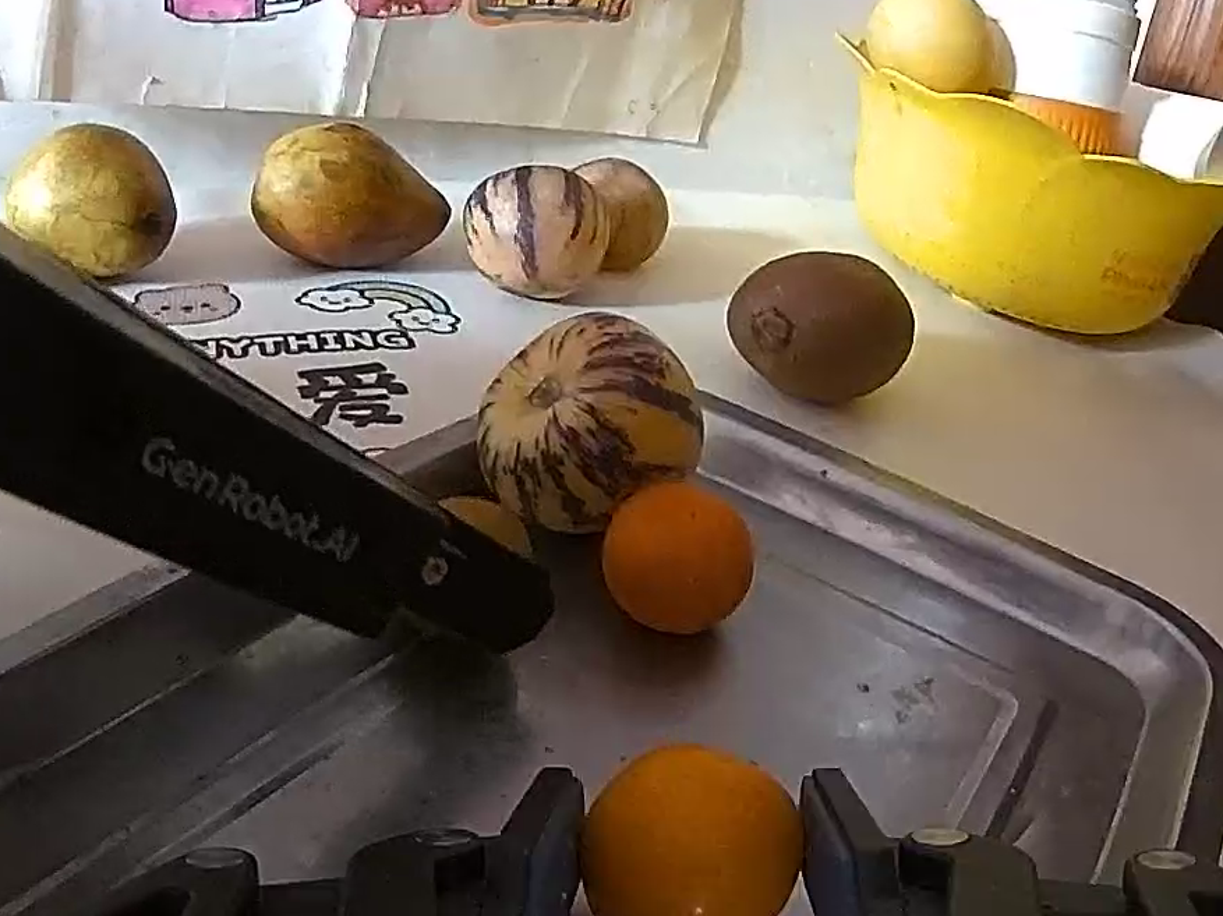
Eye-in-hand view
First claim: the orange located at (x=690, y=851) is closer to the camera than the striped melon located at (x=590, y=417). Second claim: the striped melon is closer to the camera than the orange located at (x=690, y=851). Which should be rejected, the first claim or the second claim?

the second claim

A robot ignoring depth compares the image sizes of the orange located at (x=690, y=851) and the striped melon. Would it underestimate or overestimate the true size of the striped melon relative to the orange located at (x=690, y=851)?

underestimate

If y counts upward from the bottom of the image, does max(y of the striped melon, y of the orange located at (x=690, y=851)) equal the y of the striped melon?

yes

